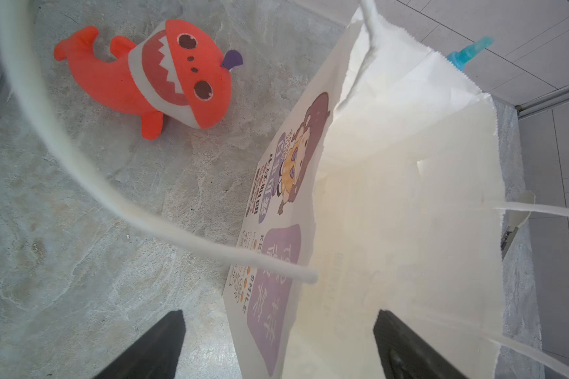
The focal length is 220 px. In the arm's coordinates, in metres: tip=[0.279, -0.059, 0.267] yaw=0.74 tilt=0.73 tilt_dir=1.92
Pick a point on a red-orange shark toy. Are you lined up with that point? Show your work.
Red-orange shark toy: pixel (168, 75)
Spot straight below the gripper: (223, 262)
Error right in the image ~ -0.083 m
Error up in the image ~ 0.213 m
Image right, in the arm's axes = (cos(yaw), sin(yaw)) = (cos(0.74), sin(0.74)) = (0.738, 0.674)
Image up, in the arm's axes = (-sin(yaw), cos(yaw)) = (-0.674, 0.738)
Move = error right * image right + error up * image up = -0.083 * (0.738, 0.674) + 0.213 * (-0.674, 0.738) = (-0.205, 0.101) m
Target = tip + move = (0.279, -0.059) + (-0.205, 0.101) = (0.074, 0.042) m
Length of the move = sqrt((-0.205)**2 + 0.101**2) = 0.229 m
Lined up (within 0.02 m)? 0.229 >= 0.02, so no
